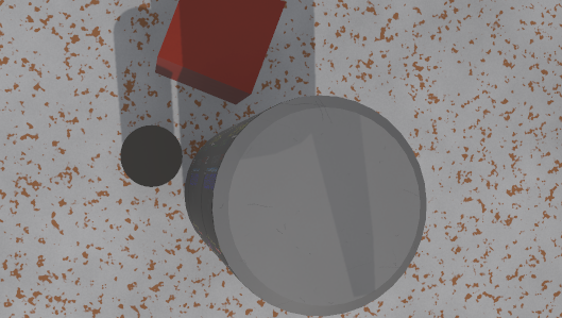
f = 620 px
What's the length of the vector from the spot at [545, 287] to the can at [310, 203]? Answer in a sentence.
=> Going straight from the spot at [545, 287] to the can at [310, 203] covers 208 mm.
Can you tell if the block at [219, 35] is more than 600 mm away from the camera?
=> no
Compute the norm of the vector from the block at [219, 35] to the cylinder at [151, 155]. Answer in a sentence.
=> The Euclidean distance from the block at [219, 35] to the cylinder at [151, 155] measures 58 mm.
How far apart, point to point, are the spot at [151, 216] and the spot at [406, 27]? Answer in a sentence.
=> Going straight from the spot at [151, 216] to the spot at [406, 27] covers 159 mm.
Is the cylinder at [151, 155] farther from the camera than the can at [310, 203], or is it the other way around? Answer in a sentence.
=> Between the cylinder at [151, 155] and the can at [310, 203], the more distant from the lens is the cylinder.
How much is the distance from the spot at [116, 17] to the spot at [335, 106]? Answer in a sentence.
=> As the crow flies, the spot at [116, 17] to the spot at [335, 106] is 149 mm.
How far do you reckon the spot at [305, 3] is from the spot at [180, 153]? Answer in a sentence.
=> Measured in 3D, the distance from the spot at [305, 3] to the spot at [180, 153] is 109 mm.
